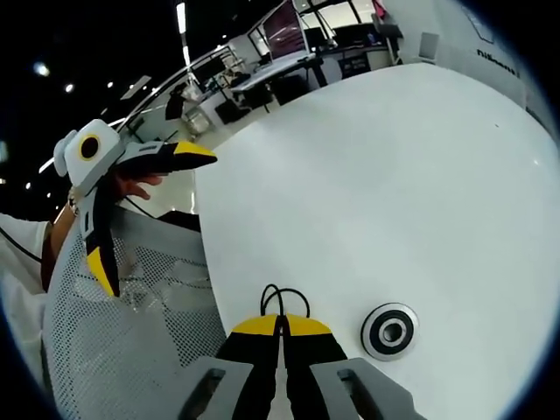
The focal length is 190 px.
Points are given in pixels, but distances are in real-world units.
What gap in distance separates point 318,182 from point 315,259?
99 mm

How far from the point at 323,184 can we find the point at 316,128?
15.1 centimetres

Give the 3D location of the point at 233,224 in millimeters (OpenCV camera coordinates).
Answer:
(-64, 2, 237)

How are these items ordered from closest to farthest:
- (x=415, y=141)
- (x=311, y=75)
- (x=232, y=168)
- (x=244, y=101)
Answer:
(x=415, y=141)
(x=232, y=168)
(x=311, y=75)
(x=244, y=101)

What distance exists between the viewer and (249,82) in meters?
0.430

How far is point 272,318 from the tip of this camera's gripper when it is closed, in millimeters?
33

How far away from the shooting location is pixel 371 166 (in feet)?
0.650

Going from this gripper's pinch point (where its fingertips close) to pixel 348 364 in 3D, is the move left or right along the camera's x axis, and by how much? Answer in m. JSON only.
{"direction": "right", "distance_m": 0.020}

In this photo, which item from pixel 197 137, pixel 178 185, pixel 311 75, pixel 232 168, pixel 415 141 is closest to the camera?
pixel 415 141

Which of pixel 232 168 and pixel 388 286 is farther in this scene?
pixel 232 168

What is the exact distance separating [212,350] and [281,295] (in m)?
0.107

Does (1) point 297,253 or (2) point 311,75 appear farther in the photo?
(2) point 311,75

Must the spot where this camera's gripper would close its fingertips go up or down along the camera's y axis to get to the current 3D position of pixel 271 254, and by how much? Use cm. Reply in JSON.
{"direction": "up", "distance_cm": 3.0}

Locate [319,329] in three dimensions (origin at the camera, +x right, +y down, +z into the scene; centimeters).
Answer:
(1.9, 5.4, 8.2)

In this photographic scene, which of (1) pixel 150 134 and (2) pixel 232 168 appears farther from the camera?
(1) pixel 150 134

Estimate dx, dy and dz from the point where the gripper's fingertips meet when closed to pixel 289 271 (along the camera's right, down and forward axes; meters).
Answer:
(0.002, -0.017, 0.043)

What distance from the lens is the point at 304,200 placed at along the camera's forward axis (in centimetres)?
21.0

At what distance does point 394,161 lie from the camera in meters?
0.187

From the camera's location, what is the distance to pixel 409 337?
82mm

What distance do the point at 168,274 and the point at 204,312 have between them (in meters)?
0.066

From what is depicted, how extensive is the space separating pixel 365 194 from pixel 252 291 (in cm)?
15.2

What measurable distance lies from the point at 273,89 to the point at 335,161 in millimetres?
2483

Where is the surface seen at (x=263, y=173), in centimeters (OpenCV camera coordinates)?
(-2.8, -7.6, 27.5)

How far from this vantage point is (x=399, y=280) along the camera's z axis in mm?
121

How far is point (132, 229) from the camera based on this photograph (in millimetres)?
187

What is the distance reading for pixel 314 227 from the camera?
18.3 cm

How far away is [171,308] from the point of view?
0.168 metres
